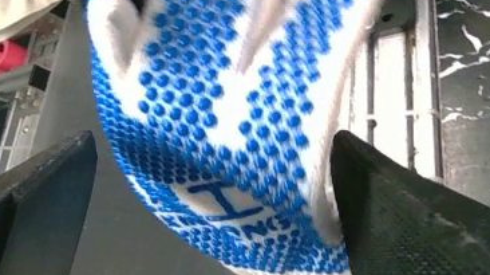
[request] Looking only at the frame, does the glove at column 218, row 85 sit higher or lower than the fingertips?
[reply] higher
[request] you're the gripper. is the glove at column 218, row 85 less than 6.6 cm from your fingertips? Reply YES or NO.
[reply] YES
